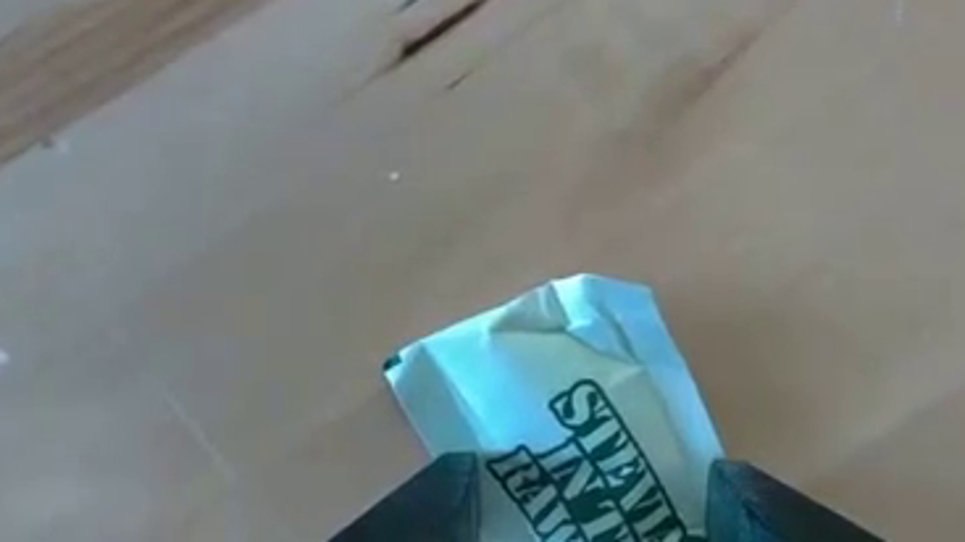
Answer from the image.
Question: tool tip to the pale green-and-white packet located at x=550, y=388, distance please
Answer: Roughly 20 millimetres

